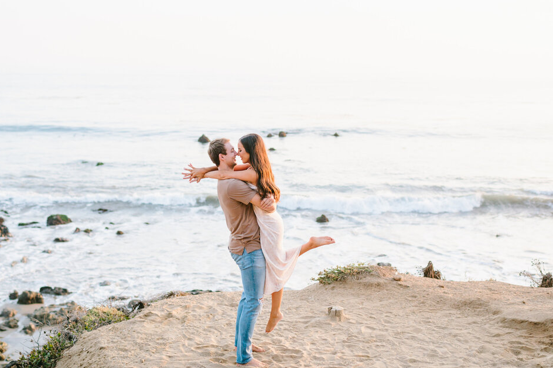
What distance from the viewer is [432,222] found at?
14564 mm

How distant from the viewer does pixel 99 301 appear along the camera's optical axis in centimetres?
853

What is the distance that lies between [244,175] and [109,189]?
14734 mm

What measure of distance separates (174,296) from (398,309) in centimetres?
354

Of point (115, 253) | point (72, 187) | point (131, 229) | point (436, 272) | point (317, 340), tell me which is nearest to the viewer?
point (317, 340)

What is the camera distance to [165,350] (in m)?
5.14

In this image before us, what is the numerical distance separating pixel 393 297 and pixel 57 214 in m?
10.8

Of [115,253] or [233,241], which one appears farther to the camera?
[115,253]

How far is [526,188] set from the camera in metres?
18.1

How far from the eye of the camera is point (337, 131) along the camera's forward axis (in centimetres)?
3294

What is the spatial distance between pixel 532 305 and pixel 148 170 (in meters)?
17.4

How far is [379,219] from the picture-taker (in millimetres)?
14666

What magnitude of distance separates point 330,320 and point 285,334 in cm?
77

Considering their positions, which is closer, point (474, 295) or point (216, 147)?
point (216, 147)

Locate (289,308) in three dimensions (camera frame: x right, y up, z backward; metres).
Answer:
(0.19, -1.86, -6.97)

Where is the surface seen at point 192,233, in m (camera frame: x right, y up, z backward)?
(-2.36, -1.39, -12.84)

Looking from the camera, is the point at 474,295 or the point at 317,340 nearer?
the point at 317,340

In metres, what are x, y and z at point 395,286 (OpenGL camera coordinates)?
(1.90, -1.65, -7.56)

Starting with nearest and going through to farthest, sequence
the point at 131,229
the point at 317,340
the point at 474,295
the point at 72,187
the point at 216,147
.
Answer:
the point at 216,147 < the point at 317,340 < the point at 474,295 < the point at 131,229 < the point at 72,187

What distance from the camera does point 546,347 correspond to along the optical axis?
204 inches

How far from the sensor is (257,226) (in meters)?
4.21

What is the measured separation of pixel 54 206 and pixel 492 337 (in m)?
13.9

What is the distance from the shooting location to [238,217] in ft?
13.7
